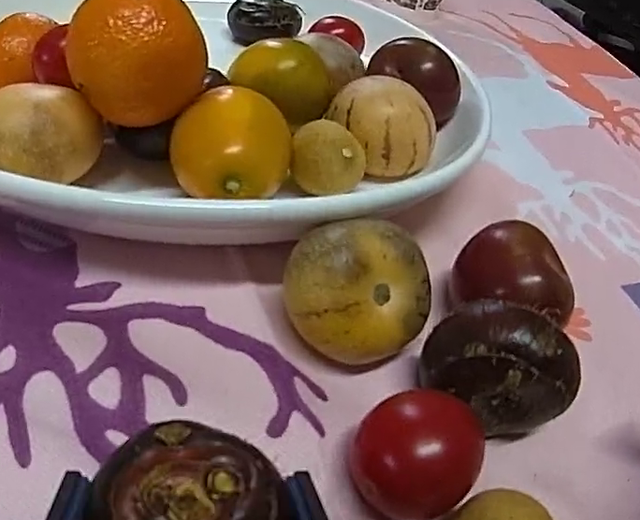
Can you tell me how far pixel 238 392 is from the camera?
141 millimetres

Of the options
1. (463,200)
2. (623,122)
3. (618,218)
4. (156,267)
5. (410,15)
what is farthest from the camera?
(410,15)

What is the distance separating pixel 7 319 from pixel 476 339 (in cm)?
12.2

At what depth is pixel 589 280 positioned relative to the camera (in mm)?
219

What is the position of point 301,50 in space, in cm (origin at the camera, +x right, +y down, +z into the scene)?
(-0.4, -8.1, 21.2)

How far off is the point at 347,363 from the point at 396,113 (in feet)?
0.30

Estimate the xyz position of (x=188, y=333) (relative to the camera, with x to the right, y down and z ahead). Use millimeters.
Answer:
(-36, 20, 152)

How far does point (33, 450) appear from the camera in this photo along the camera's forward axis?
116 mm

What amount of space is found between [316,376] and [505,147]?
0.607 feet

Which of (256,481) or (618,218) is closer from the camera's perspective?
(256,481)

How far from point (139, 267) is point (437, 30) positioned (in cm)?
31.2

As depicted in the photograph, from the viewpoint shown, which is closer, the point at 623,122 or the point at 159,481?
the point at 159,481

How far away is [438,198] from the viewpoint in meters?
0.23

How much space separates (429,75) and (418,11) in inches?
8.30

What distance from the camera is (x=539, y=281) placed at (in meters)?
0.16

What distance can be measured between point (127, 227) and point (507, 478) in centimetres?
12.3

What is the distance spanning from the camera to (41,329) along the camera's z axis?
5.45 inches

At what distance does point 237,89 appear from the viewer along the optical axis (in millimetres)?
172

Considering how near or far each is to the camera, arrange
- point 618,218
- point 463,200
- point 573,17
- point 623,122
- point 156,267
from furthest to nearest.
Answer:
point 573,17
point 623,122
point 618,218
point 463,200
point 156,267

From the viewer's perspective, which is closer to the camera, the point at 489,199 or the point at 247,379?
the point at 247,379

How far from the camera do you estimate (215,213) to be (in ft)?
0.46

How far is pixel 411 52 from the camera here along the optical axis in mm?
229

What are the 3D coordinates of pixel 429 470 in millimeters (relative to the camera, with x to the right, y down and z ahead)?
(25, 44, 118)
